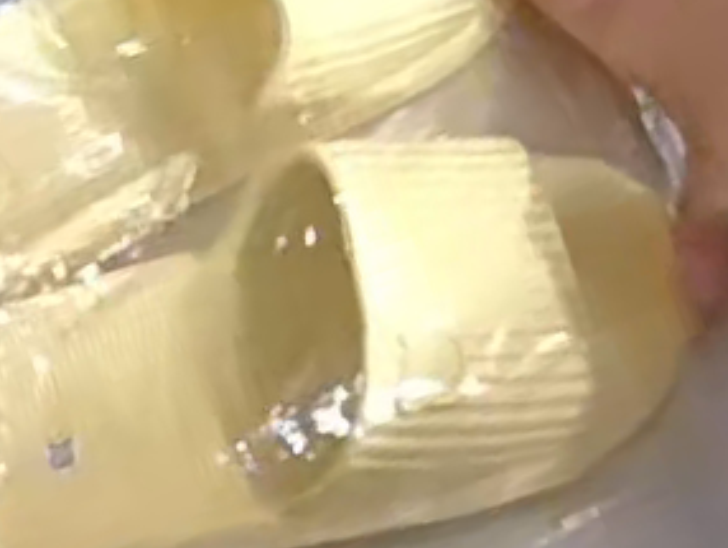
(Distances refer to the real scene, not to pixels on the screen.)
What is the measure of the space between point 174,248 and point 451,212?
0.084 metres

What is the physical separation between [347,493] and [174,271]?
8.8 cm

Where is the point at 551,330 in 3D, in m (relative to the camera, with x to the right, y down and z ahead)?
(0.053, 0.016, 0.408)

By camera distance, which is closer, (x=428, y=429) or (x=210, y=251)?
(x=428, y=429)

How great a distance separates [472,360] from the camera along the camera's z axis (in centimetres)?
39.3

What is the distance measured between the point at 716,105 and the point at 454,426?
0.121 m

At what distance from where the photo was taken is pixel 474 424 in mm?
394

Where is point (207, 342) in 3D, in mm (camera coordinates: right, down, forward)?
(-46, 20, 428)

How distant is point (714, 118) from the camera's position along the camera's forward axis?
1.378 feet

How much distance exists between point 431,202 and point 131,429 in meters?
0.109

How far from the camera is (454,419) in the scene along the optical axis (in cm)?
39.1

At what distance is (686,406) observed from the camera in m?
0.430

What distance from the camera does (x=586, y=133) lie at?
18.79 inches

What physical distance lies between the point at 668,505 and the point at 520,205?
9.8 centimetres

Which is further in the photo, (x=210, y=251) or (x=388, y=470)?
(x=210, y=251)

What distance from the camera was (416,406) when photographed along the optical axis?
0.385 meters

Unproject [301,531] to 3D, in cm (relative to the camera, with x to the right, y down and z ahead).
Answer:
(-1.7, 7.0, 39.5)

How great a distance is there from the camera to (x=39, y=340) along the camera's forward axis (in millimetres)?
400

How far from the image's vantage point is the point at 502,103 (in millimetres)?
482
